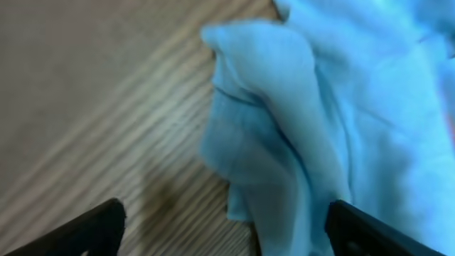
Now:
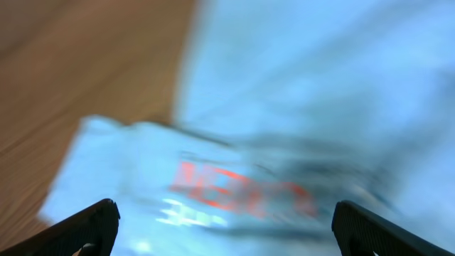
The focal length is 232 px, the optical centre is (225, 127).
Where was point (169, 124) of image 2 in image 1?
out of view
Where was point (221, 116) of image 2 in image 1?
out of view
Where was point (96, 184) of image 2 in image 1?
out of view
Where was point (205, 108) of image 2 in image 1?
out of view
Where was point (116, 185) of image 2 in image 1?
out of view
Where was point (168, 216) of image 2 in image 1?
out of view
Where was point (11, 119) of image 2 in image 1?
out of view
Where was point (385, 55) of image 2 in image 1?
out of view
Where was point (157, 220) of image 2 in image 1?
out of view
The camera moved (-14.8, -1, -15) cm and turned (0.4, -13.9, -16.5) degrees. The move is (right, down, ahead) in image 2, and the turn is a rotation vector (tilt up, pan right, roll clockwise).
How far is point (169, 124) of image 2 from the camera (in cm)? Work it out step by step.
Same point in image 1: out of view, so can't triangulate
Depth by eye ≈ 34.5 cm
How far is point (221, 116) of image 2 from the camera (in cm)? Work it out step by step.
Same point in image 1: out of view, so can't triangulate
Depth by eye ≈ 32.7 cm
